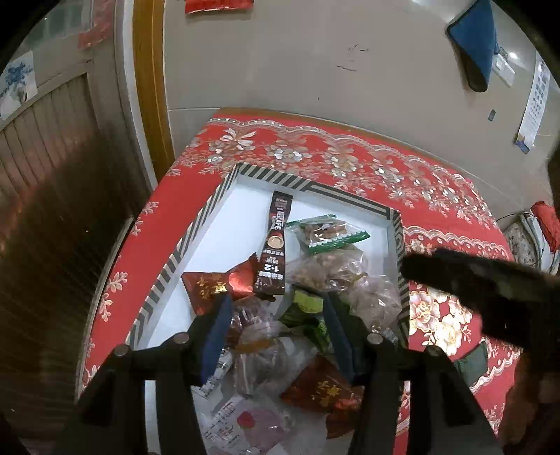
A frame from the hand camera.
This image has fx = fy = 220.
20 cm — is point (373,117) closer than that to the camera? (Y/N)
N

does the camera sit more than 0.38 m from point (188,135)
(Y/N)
Y

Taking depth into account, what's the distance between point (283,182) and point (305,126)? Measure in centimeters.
26.1 cm

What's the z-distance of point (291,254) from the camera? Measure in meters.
0.229 m

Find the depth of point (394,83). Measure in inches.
15.0 in

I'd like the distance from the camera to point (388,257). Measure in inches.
9.6 in

